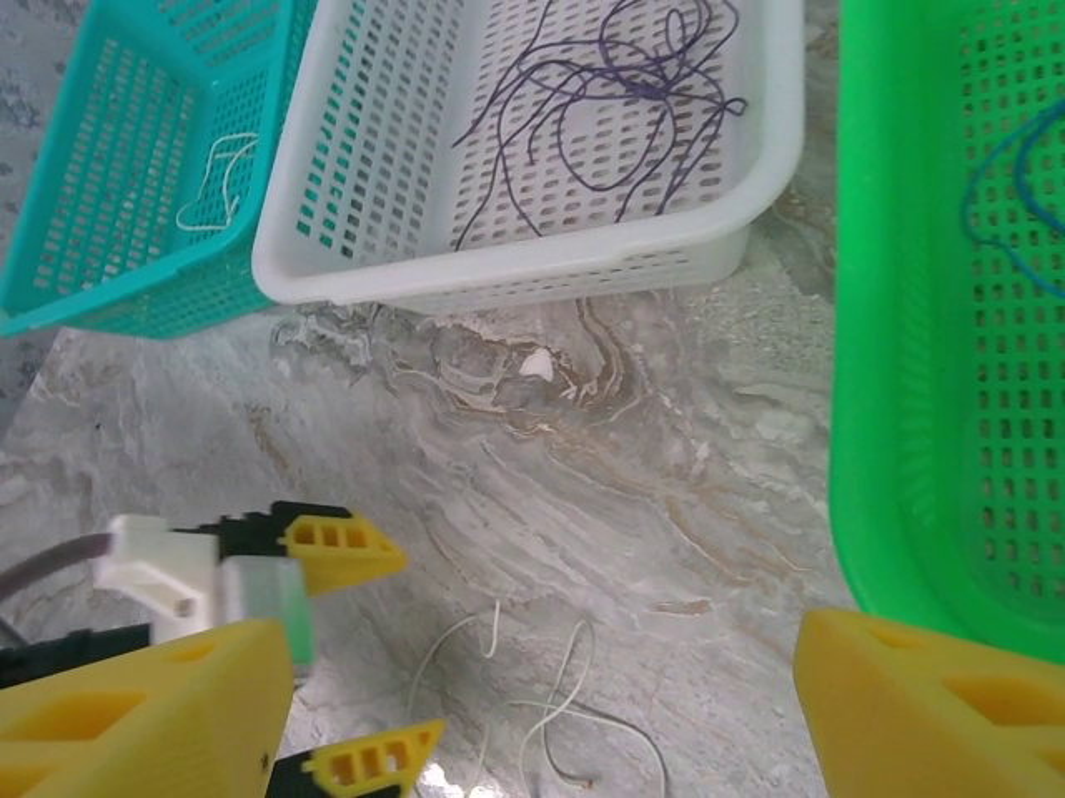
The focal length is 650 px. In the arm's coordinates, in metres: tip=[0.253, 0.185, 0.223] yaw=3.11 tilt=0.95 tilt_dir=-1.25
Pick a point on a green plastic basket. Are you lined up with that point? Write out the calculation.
Green plastic basket: pixel (949, 431)
Where the gripper would land if it went straight down: (765, 669)
Error right in the image ≈ 0.085 m
Error up in the image ≈ 0.084 m
Image right, in the arm's axes = (cos(yaw), sin(yaw)) = (cos(3.11), sin(3.11)) = (-1.000, 0.032)
Image up, in the arm's axes = (-sin(yaw), cos(yaw)) = (-0.032, -1.000)
Move = error right × image right + error up × image up = 0.085 × (-1.000, 0.032) + 0.084 × (-0.032, -1.000) = (-0.088, -0.081) m
Goal = tip + move = (0.253, 0.185) + (-0.088, -0.081) = (0.165, 0.104) m
Distance to move = √((-0.088)² + (-0.081)²) = 0.120 m
Lined up (within 0.02 m)? 0.120 ≥ 0.02, so no
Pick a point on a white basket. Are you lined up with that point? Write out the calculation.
White basket: pixel (371, 198)
Where the gripper would land if it went straight down: (765, 669)
Error right in the image ≈ -0.173 m
Error up in the image ≈ 0.263 m
Image right, in the arm's axes = (cos(yaw), sin(yaw)) = (cos(3.11), sin(3.11)) = (-1.000, 0.032)
Image up, in the arm's axes = (-sin(yaw), cos(yaw)) = (-0.032, -1.000)
Move = error right × image right + error up × image up = -0.173 × (-1.000, 0.032) + 0.263 × (-0.032, -1.000) = (0.165, -0.269) m
Goal = tip + move = (0.253, 0.185) + (0.165, -0.269) = (0.418, -0.084) m
Distance to move = √(0.165² + (-0.269)²) = 0.316 m
Lined up (within 0.02 m)? 0.316 ≥ 0.02, so no
